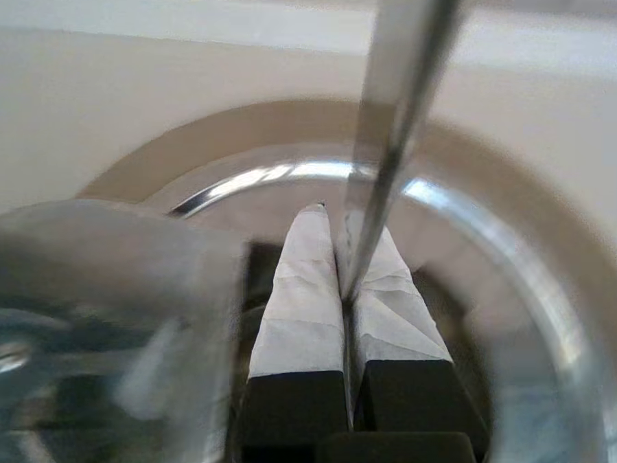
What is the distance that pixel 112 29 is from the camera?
277 millimetres

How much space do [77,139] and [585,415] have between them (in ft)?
0.992

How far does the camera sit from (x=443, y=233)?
0.823 ft

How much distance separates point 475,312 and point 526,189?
0.268 feet

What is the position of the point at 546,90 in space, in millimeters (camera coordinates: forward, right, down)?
(286, 150, -89)

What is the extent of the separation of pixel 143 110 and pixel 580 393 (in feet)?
0.915

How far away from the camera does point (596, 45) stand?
0.281 m

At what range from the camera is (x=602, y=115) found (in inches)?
11.03

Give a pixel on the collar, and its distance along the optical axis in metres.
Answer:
[563, 336], 0.228 metres

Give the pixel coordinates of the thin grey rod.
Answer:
(398, 93)

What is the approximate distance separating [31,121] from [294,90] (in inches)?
6.09

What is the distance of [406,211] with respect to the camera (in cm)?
25.4

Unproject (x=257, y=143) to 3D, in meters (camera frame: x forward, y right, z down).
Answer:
(0.256, -0.029, -0.050)

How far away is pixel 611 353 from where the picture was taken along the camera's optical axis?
0.225m

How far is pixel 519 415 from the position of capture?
21.3 centimetres

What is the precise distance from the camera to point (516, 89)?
11.26 inches
